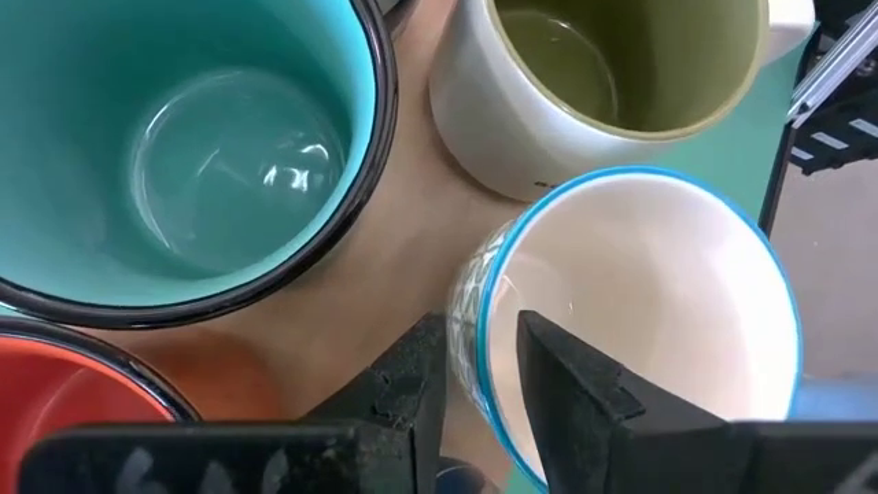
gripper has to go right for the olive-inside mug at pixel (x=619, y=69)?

Yes

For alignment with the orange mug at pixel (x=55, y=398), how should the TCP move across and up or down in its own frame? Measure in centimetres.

Left by 15.0 cm; down by 4.9 cm

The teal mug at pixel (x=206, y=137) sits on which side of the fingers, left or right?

Left

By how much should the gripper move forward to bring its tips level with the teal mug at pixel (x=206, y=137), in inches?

3.5 in

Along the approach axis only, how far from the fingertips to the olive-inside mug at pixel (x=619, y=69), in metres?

0.149 m

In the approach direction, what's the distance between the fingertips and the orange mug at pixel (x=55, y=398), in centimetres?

3.4 cm

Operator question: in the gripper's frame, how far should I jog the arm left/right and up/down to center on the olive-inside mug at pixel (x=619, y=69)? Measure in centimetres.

Right by 8.0 cm; up by 6.6 cm

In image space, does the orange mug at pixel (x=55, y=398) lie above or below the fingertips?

Below

